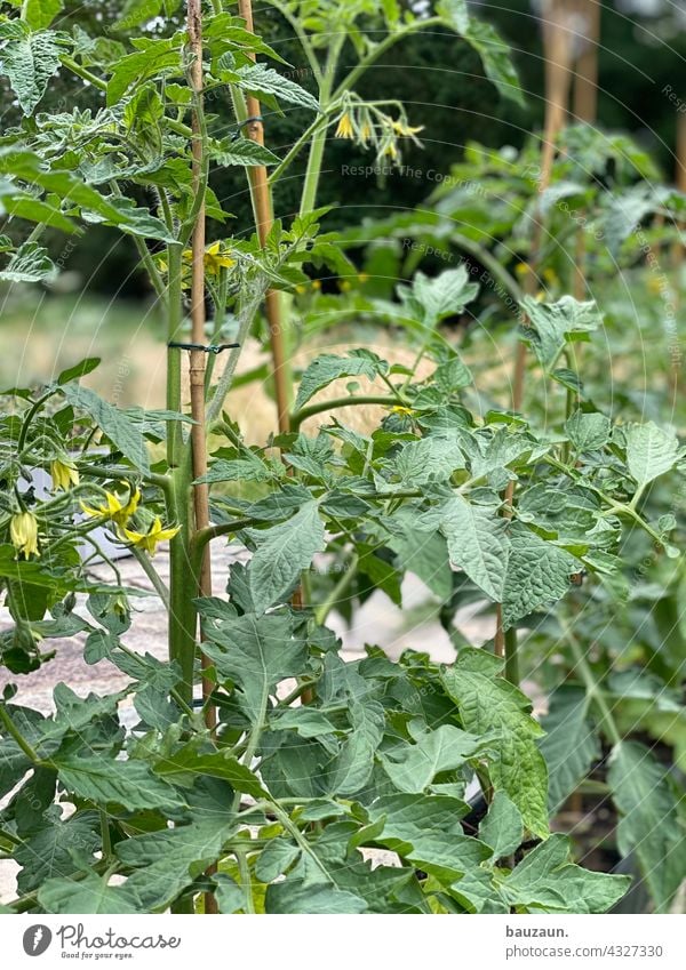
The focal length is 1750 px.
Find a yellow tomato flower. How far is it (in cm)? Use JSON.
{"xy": [114, 507], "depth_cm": 119.5}
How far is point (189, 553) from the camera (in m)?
1.35
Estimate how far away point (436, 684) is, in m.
1.44
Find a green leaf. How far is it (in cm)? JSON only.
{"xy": [510, 727], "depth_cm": 138.0}
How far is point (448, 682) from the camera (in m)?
1.38
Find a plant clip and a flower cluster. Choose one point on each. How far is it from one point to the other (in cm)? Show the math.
Plant clip: pixel (202, 347), depth ≈ 133.3 cm
Flower cluster: pixel (124, 516), depth ≈ 120.5 cm
Gap in the image plane ≈ 13.4 cm
Depth gap = 133.3 - 120.5 = 12.8 cm
Distance = sqrt(gap in the image plane^2 + depth gap^2) = sqrt(13.4^2 + 12.8^2) = 18.5 cm
